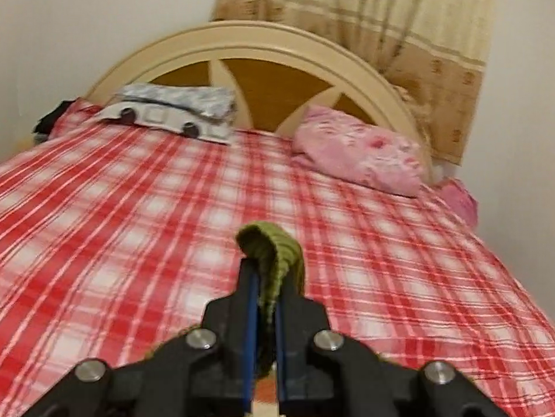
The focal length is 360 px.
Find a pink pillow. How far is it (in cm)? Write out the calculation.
Pixel: (333, 143)
Endpoints: (296, 129), (421, 175)
Size in pixels = sqrt((421 - 296)^2 + (175 - 129)^2) = 133 px
Physical size ≈ 57.4 cm
Depth = focal length * physical size / size in pixels = 360 * 57.4 / 133 = 155.4 cm
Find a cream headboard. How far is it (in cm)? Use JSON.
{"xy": [281, 69], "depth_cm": 166.2}
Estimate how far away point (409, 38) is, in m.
1.643
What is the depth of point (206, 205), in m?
0.892
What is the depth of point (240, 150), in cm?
141.8
